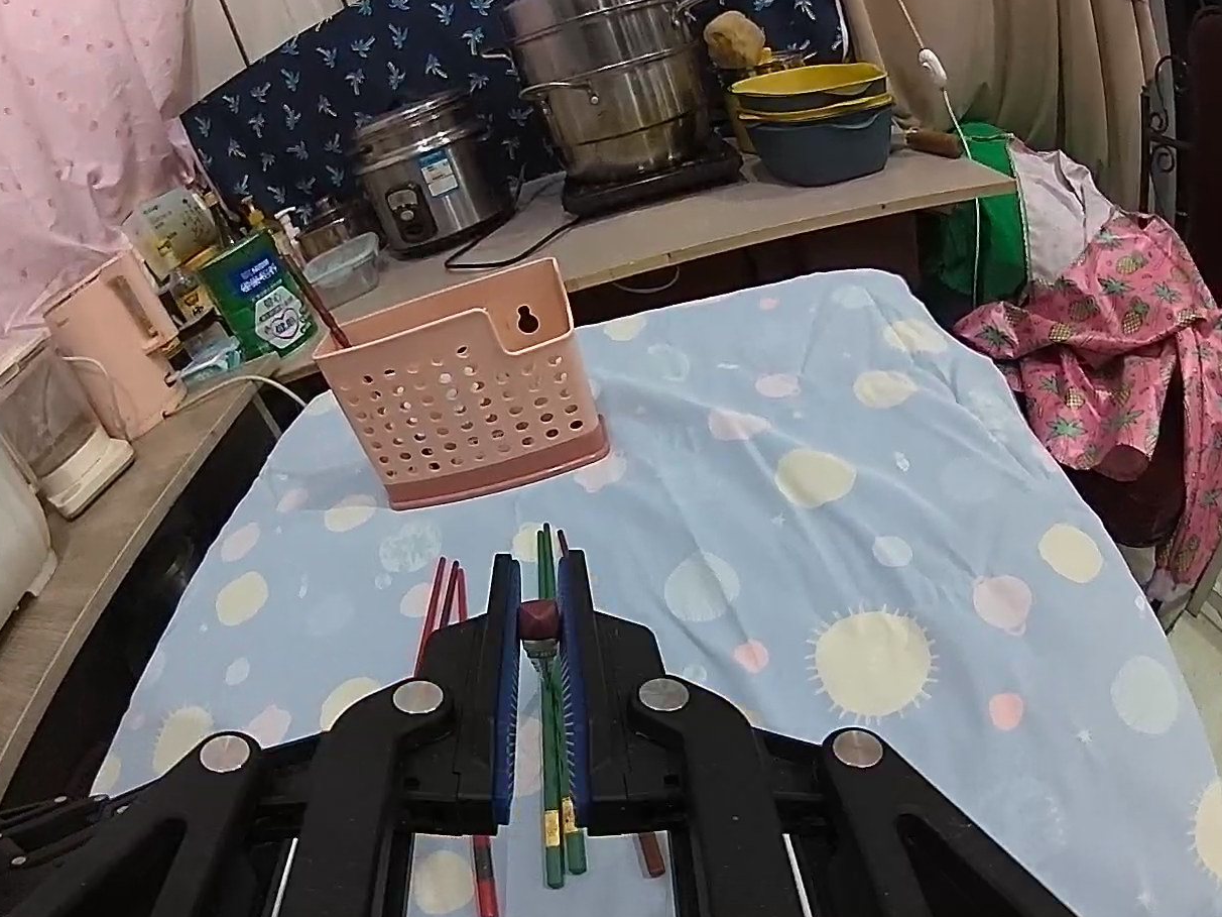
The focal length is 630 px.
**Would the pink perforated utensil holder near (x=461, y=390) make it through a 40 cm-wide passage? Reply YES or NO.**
YES

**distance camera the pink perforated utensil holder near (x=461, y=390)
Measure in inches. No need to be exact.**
17 in

